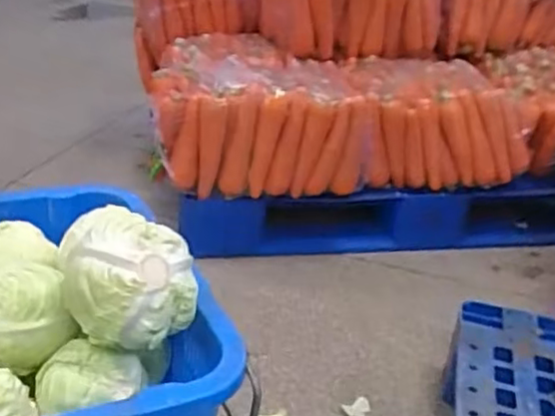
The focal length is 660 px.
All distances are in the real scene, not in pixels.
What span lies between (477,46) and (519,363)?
103.4 centimetres

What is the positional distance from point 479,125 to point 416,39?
36.4 cm

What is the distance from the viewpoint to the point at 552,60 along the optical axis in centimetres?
184.0

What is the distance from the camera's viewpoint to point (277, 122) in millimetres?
1390

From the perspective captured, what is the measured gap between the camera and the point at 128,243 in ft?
2.14

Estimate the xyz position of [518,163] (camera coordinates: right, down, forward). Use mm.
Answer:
(551, -104, 1602)

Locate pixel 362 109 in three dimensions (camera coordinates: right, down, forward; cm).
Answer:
(17.2, -20.4, 139.8)

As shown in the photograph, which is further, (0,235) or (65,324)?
(0,235)

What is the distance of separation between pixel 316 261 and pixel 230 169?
30.1 cm

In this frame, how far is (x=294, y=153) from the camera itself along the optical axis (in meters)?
1.43

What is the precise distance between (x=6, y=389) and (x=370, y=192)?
3.474 ft

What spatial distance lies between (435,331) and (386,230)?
367 millimetres

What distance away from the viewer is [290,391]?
115.4 cm

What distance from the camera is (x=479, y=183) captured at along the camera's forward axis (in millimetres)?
1585

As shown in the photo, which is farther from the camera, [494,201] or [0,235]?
[494,201]

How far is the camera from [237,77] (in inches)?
57.02

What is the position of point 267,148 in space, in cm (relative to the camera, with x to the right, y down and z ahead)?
(-2.6, -12.6, 140.5)

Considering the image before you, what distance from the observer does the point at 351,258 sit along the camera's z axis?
5.086 ft

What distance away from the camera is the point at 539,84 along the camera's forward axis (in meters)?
1.74

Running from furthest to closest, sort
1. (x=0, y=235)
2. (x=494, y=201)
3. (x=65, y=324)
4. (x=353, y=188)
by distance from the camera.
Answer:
(x=494, y=201)
(x=353, y=188)
(x=0, y=235)
(x=65, y=324)

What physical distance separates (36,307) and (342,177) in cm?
89.4

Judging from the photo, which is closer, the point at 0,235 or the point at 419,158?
the point at 0,235

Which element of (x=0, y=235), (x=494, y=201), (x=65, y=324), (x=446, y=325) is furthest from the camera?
(x=494, y=201)
